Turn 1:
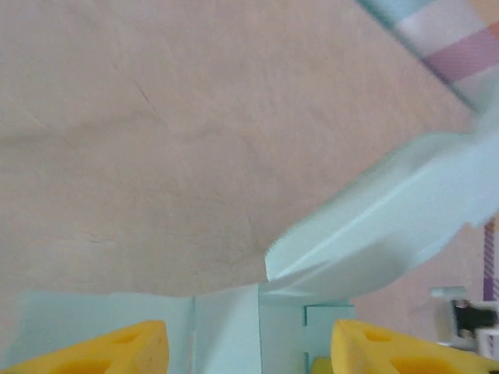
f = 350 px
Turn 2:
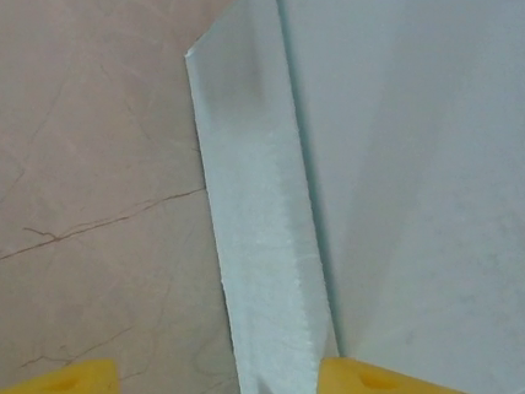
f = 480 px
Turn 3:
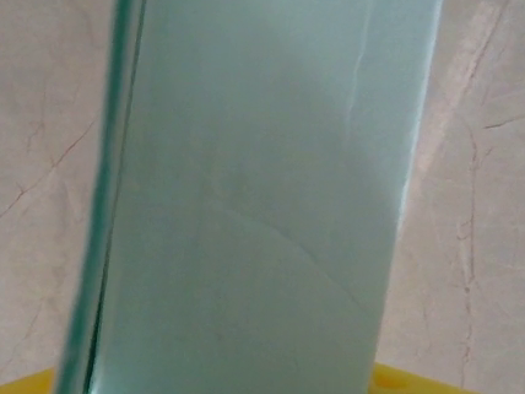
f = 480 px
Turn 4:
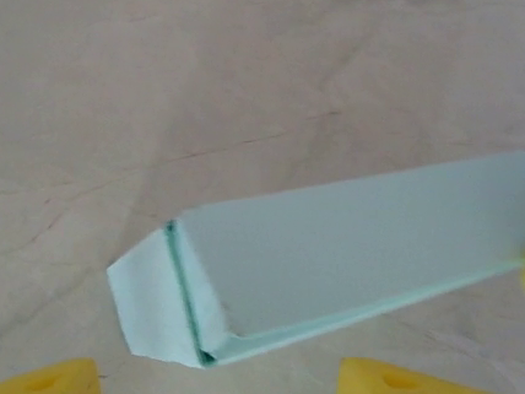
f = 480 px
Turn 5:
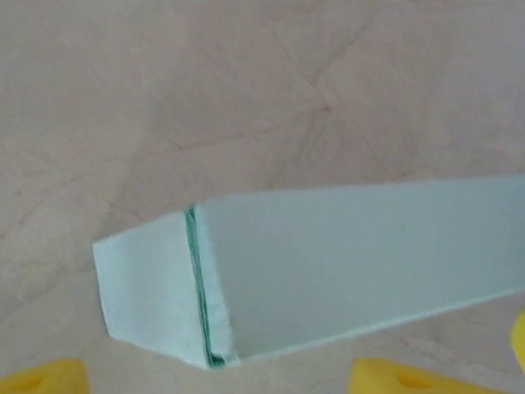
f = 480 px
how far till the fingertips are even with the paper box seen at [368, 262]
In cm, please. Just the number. 4.2
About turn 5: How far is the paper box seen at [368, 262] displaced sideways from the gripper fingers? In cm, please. 4.1 to the right
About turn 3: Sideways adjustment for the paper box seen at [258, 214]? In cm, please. 0.6 to the right
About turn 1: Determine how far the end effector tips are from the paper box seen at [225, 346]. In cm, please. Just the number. 6.8
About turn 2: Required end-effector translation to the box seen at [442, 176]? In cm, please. 5.2 to the right / 2.9 up / 3.5 forward
